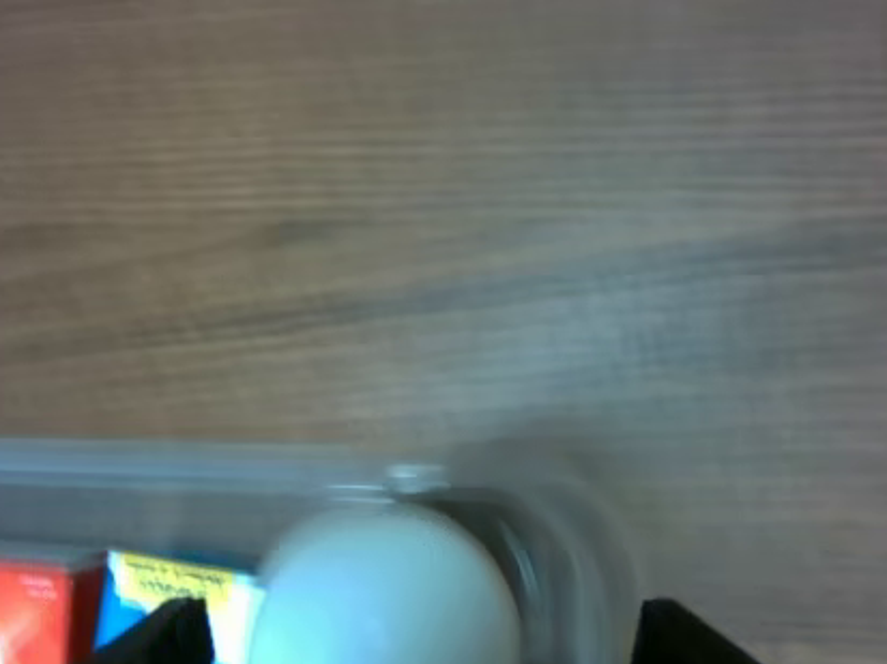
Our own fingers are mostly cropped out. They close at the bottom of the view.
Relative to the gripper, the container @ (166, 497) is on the left.
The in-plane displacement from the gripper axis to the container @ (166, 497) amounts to 3.2 inches to the left and 2.2 inches down.
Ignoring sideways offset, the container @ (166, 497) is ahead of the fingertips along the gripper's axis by 4.7 inches.
